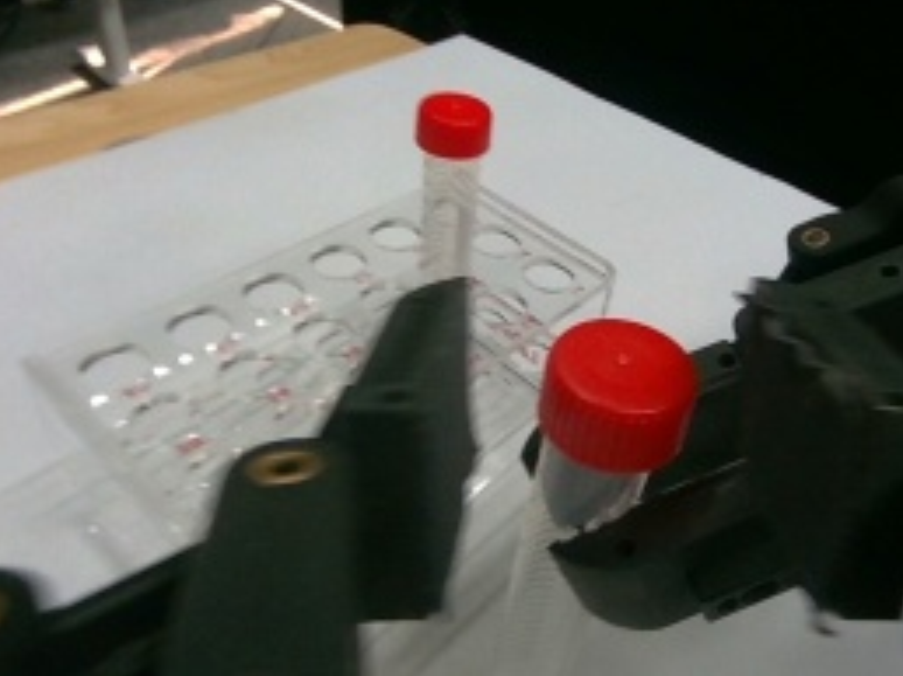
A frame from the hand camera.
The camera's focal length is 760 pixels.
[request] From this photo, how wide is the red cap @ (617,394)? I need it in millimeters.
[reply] 20 millimeters wide.
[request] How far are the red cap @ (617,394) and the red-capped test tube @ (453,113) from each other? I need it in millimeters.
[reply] Around 130 millimeters, point to point.
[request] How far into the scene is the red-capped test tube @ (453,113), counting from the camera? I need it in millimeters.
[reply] Estimated at 207 millimeters.
